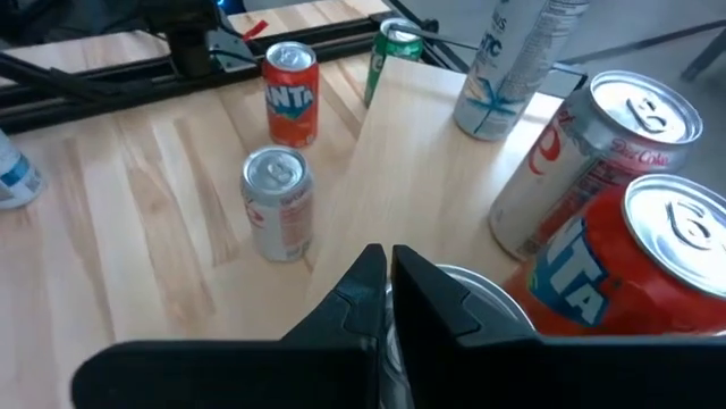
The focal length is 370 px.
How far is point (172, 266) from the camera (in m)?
0.381
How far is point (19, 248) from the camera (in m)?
0.373
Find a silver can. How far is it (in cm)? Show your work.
Pixel: (278, 205)
Edges: (245, 203), (312, 203)
Span in pixels = 312 - 245 = 67 px
True span ≈ 5.8 cm
Distance from the camera = focal length × true span / span in pixels = 370 × 5.8 / 67 = 32.0 cm
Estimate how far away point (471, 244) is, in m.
0.267
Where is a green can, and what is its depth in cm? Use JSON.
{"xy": [390, 42], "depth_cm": 45.8}
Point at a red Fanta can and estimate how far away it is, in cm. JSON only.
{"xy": [600, 267], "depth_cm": 14.3}
